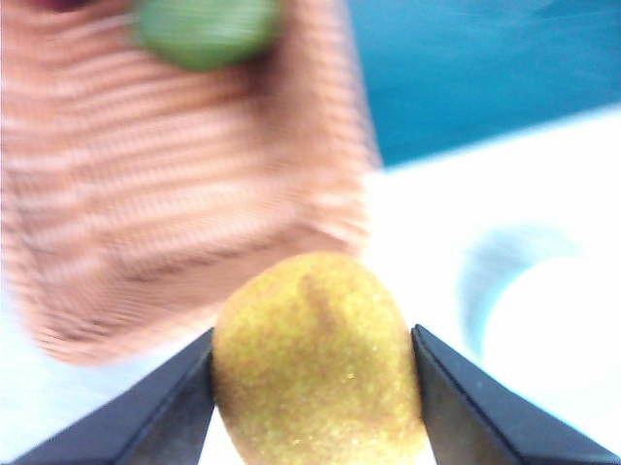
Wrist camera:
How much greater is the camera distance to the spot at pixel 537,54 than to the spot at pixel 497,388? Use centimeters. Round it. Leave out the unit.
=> 24
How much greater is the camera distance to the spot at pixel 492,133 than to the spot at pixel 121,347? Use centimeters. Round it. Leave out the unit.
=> 9
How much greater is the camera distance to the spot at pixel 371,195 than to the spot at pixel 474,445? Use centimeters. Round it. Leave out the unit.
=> 16
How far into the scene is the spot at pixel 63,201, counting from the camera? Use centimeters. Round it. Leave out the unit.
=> 26
